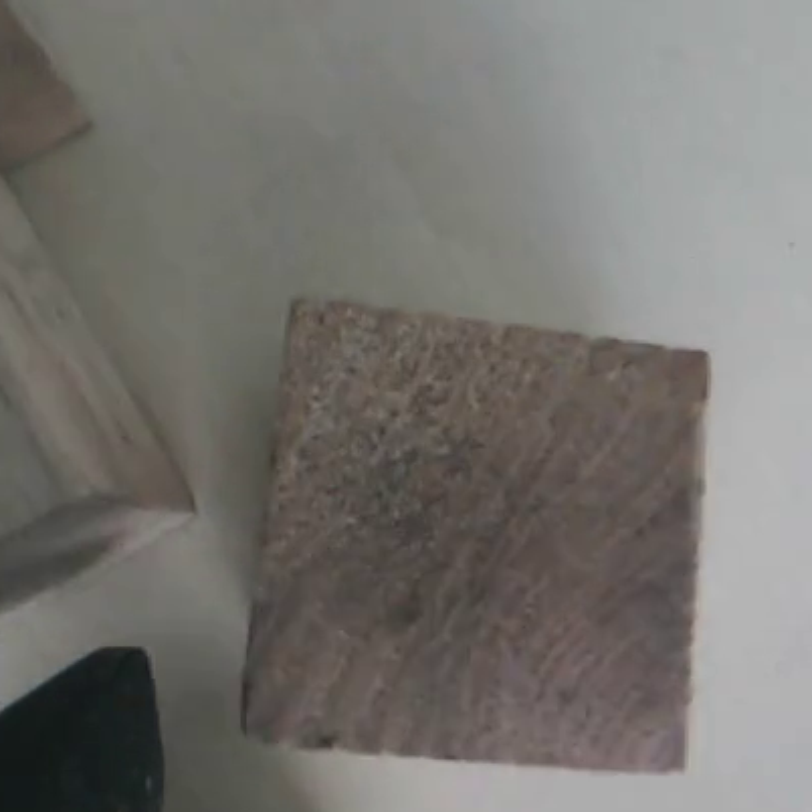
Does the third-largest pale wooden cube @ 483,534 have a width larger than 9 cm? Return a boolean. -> false
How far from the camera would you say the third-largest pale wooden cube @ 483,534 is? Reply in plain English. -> The third-largest pale wooden cube @ 483,534 appears at a camera distance of 11.3 cm.
